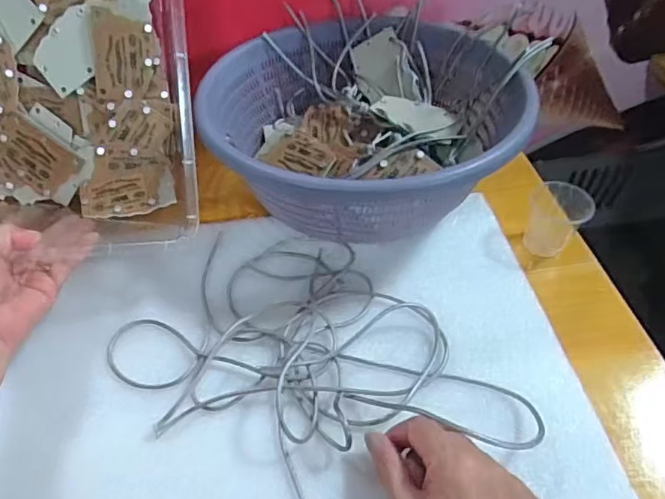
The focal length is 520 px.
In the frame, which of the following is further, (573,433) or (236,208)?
(236,208)

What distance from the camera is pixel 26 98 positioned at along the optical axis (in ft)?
1.599

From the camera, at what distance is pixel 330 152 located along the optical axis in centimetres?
53.7

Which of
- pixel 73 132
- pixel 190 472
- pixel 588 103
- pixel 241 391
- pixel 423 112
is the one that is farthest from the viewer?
pixel 588 103

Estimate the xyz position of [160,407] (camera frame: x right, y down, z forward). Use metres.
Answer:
(-0.135, 0.123, 0.396)

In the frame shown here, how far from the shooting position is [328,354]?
1.400ft

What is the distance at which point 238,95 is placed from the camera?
549mm

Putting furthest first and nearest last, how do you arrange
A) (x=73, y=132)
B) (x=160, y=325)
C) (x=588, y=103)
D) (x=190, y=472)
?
1. (x=588, y=103)
2. (x=73, y=132)
3. (x=160, y=325)
4. (x=190, y=472)

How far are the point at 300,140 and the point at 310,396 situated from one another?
273 millimetres

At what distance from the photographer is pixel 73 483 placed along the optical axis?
1.179ft

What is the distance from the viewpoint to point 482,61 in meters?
0.550

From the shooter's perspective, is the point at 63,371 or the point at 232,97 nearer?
the point at 63,371

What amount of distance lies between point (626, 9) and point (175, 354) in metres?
0.665

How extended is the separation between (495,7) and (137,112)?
0.430m

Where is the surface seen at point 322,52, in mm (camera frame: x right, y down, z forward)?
(-13, -225, 605)

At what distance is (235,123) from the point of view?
0.541 m

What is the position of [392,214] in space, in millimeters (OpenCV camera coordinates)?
(54, -32, 489)

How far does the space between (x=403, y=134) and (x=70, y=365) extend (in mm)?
375

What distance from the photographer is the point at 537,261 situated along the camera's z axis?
1.748 feet

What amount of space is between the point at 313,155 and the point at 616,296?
30.4 centimetres

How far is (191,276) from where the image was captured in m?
0.483

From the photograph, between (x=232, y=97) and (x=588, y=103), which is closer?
(x=232, y=97)

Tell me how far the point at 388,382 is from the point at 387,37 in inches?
15.04
